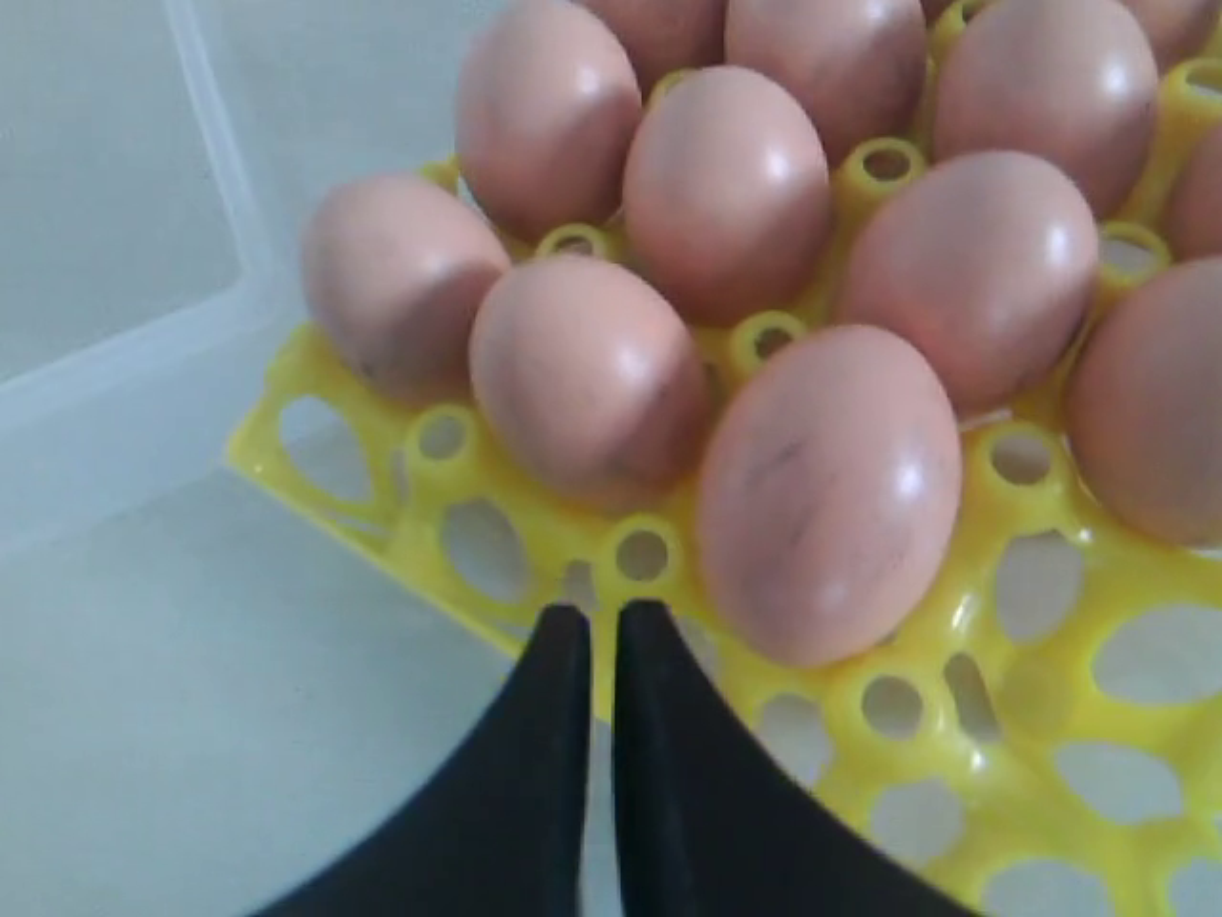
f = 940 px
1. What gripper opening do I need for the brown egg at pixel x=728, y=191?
Around 0.04 metres
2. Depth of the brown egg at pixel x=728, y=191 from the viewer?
Around 0.18 metres
